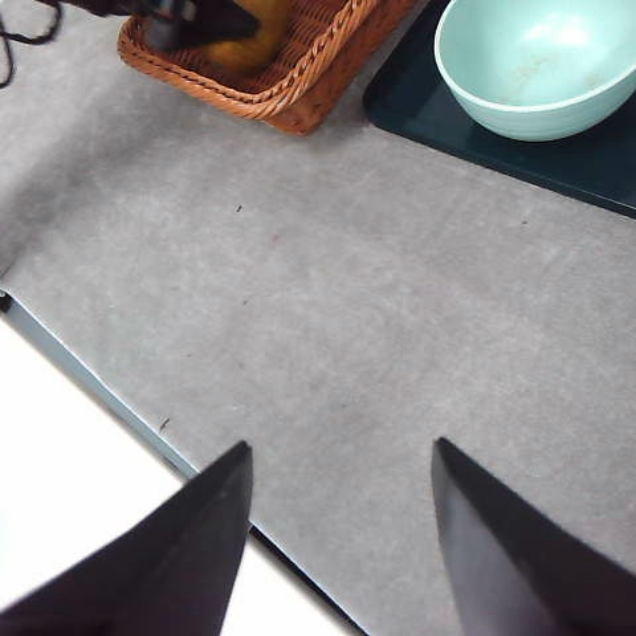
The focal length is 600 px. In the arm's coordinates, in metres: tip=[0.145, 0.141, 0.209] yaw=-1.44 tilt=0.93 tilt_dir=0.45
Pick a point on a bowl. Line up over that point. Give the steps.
Bowl: pixel (549, 60)
Spot straight below the gripper: (496, 561)
Error right in the image ≈ 0.067 m
Error up in the image ≈ 0.283 m
Image right, in the arm's axes = (cos(yaw), sin(yaw)) = (cos(-1.44), sin(-1.44)) = (0.130, -0.991)
Image up, in the arm's axes = (-sin(yaw), cos(yaw)) = (0.991, 0.130)
Move = error right × image right + error up × image up = 0.067 × (0.130, -0.991) + 0.283 × (0.991, 0.130) = (0.289, -0.030) m
Target = tip + move = (0.145, 0.141) + (0.289, -0.030) = (0.434, 0.111) m
Length of the move = √(0.289² + (-0.030)²) = 0.291 m
Already lined up (within 0.02 m)? 0.291 ≥ 0.02, so no
